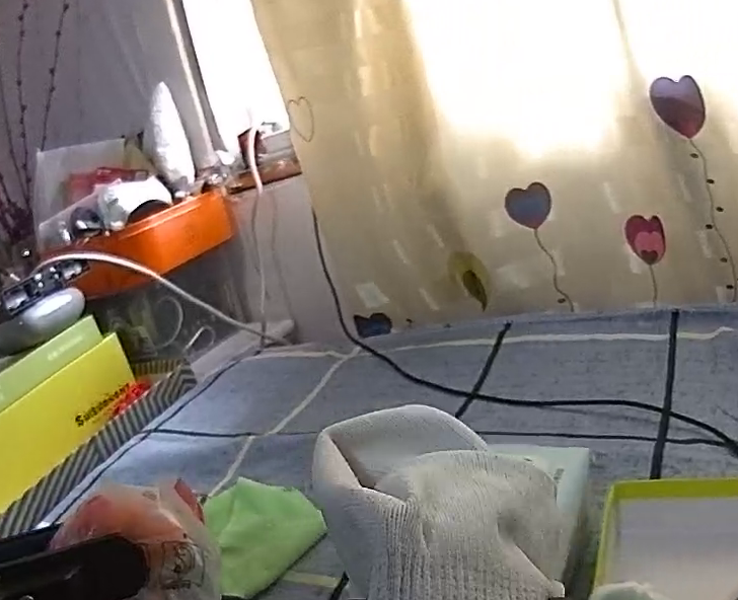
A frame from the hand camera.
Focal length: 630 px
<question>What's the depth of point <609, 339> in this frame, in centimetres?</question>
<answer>53.2</answer>
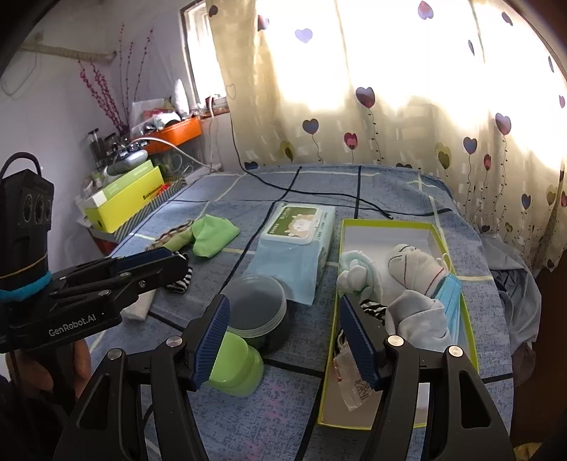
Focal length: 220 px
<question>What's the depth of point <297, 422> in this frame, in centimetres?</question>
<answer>15.1</answer>
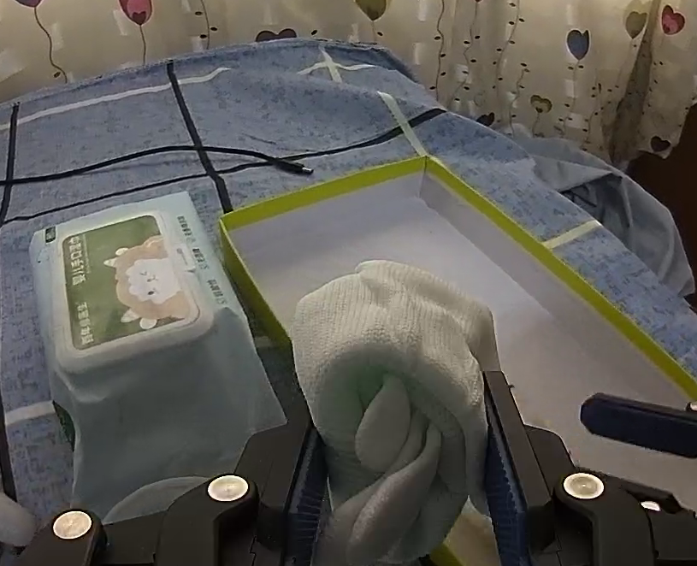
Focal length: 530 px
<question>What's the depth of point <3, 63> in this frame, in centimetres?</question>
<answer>42.2</answer>
